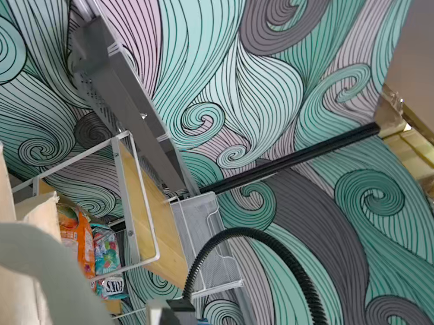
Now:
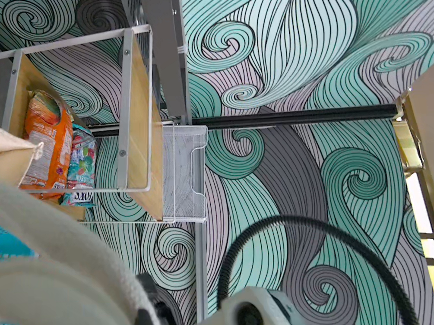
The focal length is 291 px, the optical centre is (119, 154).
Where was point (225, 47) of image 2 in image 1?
[202, 123]
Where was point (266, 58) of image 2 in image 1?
[239, 120]
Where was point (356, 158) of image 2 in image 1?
[362, 179]
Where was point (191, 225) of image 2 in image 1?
[232, 293]
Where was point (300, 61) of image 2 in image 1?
[269, 114]
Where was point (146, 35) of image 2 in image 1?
[128, 138]
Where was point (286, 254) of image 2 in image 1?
[337, 295]
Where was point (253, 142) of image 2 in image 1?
[262, 193]
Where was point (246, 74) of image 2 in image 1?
[229, 138]
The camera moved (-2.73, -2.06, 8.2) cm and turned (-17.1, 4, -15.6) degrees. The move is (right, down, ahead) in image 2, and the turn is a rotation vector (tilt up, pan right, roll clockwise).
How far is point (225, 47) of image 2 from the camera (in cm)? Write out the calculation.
Same point in image 1: (202, 123)
Lens distortion: small, but non-square pixels can throw off triangulation
Estimated depth: about 65.2 cm
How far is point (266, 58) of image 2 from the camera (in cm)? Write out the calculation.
Same point in image 1: (239, 120)
Lens distortion: small, but non-square pixels can throw off triangulation
Estimated depth: about 67.5 cm
